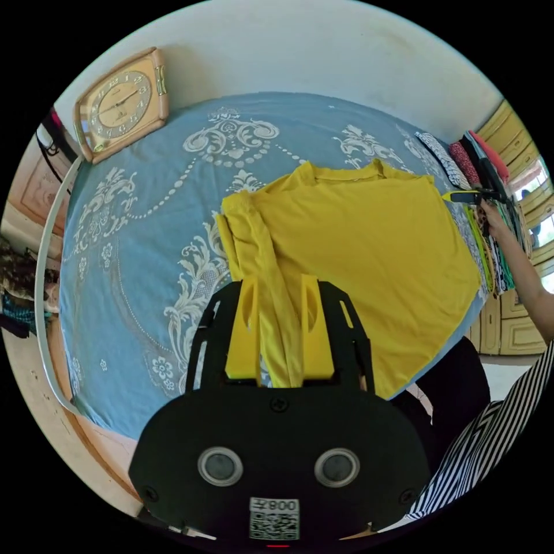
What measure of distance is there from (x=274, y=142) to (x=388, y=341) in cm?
47.0

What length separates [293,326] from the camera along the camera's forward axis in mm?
212

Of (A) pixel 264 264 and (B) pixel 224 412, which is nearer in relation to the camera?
(B) pixel 224 412

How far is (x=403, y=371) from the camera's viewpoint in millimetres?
217

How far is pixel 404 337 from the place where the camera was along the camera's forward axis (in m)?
0.232

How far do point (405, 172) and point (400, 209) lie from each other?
0.549 feet

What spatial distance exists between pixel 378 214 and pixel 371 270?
0.414 ft

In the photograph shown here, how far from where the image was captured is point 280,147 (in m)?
0.288

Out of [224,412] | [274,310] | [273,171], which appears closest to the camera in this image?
[224,412]

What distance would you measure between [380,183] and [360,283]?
0.834 ft

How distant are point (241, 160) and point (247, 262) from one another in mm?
233

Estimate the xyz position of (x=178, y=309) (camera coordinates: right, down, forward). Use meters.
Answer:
(-0.151, 0.042, 0.215)

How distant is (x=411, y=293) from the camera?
0.248 m

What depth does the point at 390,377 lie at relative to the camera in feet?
0.690

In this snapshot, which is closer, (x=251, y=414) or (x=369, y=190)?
(x=251, y=414)

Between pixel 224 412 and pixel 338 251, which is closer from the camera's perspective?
pixel 224 412

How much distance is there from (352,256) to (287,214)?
0.126 metres

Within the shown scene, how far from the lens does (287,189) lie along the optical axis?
261 mm

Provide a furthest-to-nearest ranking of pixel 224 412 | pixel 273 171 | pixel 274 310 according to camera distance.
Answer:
pixel 273 171, pixel 274 310, pixel 224 412

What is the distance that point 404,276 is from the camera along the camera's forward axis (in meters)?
0.254

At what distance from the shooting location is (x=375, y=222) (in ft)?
0.882

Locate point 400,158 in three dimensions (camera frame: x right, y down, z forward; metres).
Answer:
(0.395, -0.396, 0.337)

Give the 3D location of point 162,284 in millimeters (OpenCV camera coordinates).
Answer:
(-186, 6, 219)
